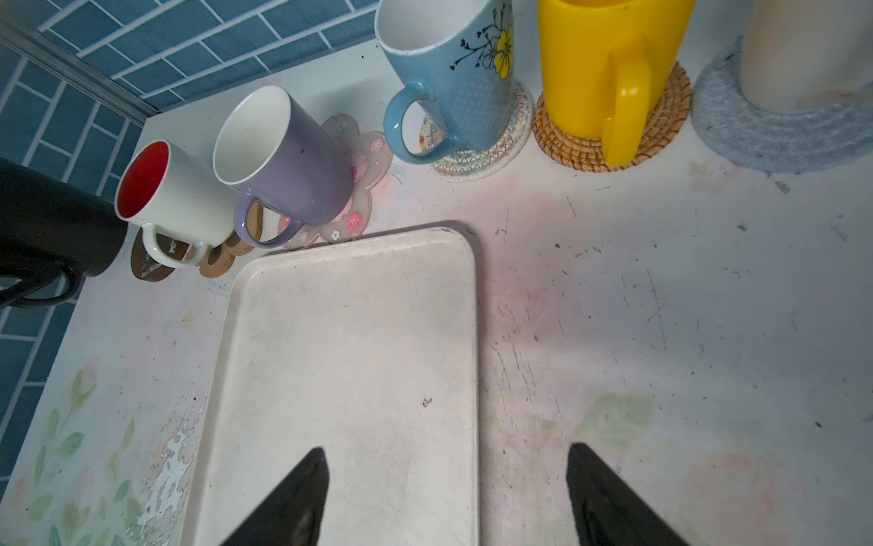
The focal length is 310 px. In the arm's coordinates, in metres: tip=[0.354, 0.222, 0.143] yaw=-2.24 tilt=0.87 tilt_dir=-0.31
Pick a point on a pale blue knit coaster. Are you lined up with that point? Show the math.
Pale blue knit coaster: at (810, 141)
Going straight down, the gripper lands at: (513, 427)
Error right in the image ≈ 0.191 m
Error up in the image ≈ 0.154 m
Image right, in the arm's axes = (cos(yaw), sin(yaw)) = (cos(-2.24), sin(-2.24)) = (-0.620, -0.784)
Image up, in the arm's axes = (-sin(yaw), cos(yaw)) = (0.784, -0.620)
Move = error right × image right + error up × image up = 0.191 × (-0.620, -0.784) + 0.154 × (0.784, -0.620) = (0.002, -0.245) m
Target = tip + move = (0.354, 0.222) + (0.002, -0.245) = (0.356, -0.023) m
Distance to move = √(0.002² + (-0.245)²) = 0.245 m
Lined up (within 0.02 m)? 0.245 ≥ 0.02, so no
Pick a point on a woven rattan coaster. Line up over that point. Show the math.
Woven rattan coaster: at (574, 152)
Going straight down, the gripper lands at: (513, 427)
Error right in the image ≈ 0.063 m
Error up in the image ≈ 0.185 m
Image right, in the arm's axes = (cos(yaw), sin(yaw)) = (cos(-2.24), sin(-2.24)) = (-0.620, -0.784)
Image up, in the arm's axes = (-sin(yaw), cos(yaw)) = (0.784, -0.620)
Move = error right × image right + error up × image up = 0.063 × (-0.620, -0.784) + 0.185 × (0.784, -0.620) = (0.106, -0.164) m
Target = tip + move = (0.354, 0.222) + (0.106, -0.164) = (0.460, 0.058) m
Distance to move = √(0.106² + (-0.164)²) = 0.195 m
Lined up before the move (within 0.02 m)? 0.195 ≥ 0.02, so no
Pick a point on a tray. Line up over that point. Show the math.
Tray: at (347, 366)
Going straight down, the gripper lands at: (513, 427)
Error right in the image ≈ -0.139 m
Error up in the image ≈ 0.042 m
Image right, in the arm's axes = (cos(yaw), sin(yaw)) = (cos(-2.24), sin(-2.24)) = (-0.620, -0.784)
Image up, in the arm's axes = (-sin(yaw), cos(yaw)) = (0.784, -0.620)
Move = error right × image right + error up × image up = -0.139 × (-0.620, -0.784) + 0.042 × (0.784, -0.620) = (0.119, 0.083) m
Target = tip + move = (0.354, 0.222) + (0.119, 0.083) = (0.473, 0.305) m
Distance to move = √(0.119² + 0.083²) = 0.145 m
Lined up before the move (within 0.02 m)? 0.145 ≥ 0.02, so no
